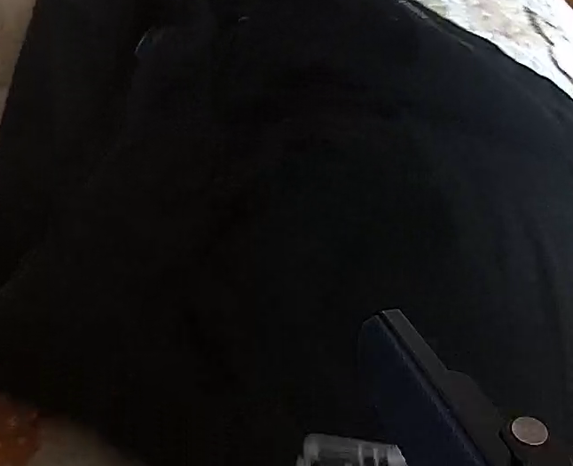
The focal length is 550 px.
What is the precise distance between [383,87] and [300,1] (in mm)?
43

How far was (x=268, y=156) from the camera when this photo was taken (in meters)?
0.148

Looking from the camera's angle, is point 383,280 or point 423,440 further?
point 383,280

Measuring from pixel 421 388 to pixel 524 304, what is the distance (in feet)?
0.367

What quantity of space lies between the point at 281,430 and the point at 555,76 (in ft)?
1.257

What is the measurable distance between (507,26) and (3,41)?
0.383 m

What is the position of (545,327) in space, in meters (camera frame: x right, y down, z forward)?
(0.100, 0.037, 0.190)

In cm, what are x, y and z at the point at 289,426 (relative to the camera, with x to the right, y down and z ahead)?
(0.3, 4.5, 12.3)

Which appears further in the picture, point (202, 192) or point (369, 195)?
point (369, 195)

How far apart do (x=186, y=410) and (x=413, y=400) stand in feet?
0.160

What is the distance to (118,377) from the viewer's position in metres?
0.109

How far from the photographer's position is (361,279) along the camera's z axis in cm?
14.8

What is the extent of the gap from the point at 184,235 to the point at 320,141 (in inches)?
2.16

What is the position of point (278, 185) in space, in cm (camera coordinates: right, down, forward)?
(-0.2, -1.2, 14.6)

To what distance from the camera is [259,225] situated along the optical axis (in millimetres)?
138

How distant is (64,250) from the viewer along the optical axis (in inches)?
4.36

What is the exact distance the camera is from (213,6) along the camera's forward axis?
0.168 metres

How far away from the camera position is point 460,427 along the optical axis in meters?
0.082

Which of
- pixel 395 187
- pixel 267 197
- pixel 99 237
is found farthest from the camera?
pixel 395 187

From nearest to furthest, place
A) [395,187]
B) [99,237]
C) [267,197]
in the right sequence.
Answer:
[99,237], [267,197], [395,187]

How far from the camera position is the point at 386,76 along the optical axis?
19.0 centimetres

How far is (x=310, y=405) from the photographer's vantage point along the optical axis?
0.417ft

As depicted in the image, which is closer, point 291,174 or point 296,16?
point 291,174
